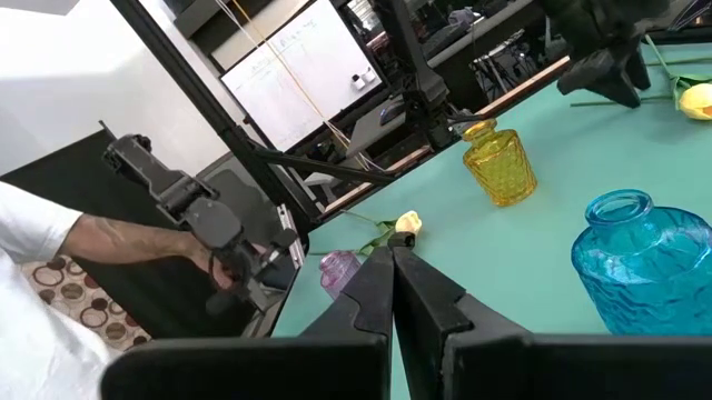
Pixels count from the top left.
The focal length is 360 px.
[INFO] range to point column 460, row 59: 100.3 centimetres
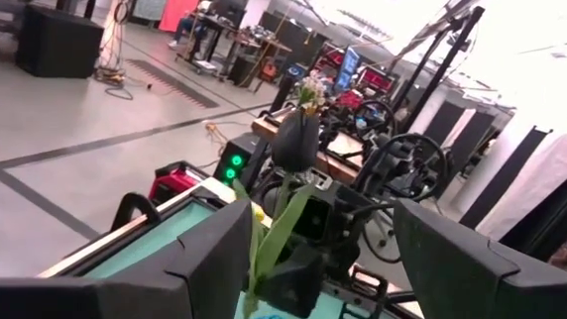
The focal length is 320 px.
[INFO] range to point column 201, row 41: 578.9 centimetres
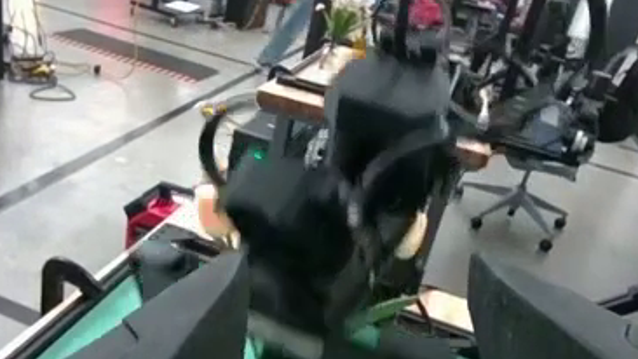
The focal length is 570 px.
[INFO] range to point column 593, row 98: 176.7 centimetres
